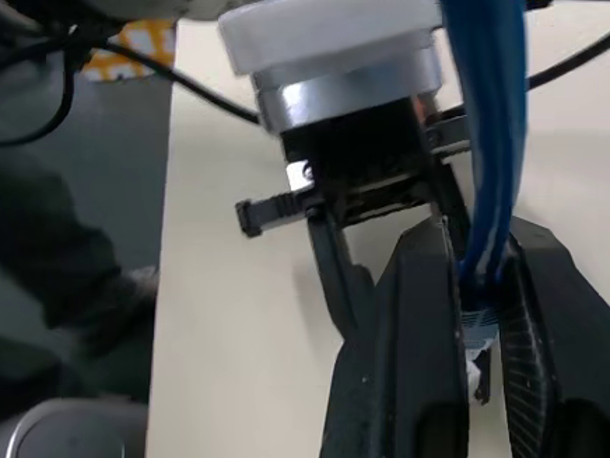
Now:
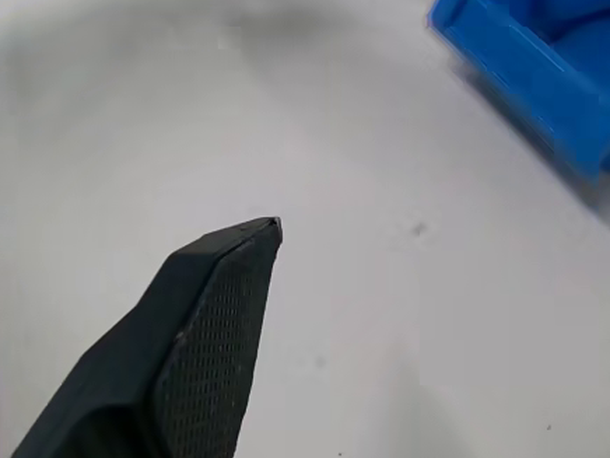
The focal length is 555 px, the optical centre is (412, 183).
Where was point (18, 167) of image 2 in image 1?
[224, 191]
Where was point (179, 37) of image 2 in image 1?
hidden
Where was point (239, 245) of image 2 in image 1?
on the gripper
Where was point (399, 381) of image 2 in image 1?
out of view
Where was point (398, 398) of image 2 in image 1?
out of view
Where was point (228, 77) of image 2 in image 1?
hidden
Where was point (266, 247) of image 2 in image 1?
on the gripper
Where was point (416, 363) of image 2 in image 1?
out of view
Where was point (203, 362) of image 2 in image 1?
on the gripper
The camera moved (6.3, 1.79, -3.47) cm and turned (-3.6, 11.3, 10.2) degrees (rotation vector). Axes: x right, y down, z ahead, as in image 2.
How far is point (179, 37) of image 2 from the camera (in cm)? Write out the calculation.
In image 1: hidden, so can't triangulate
Estimated depth ≈ 35.2 cm
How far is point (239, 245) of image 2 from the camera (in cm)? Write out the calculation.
In image 1: it moves with the camera, so can't triangulate
Estimated depth ≈ 8.4 cm
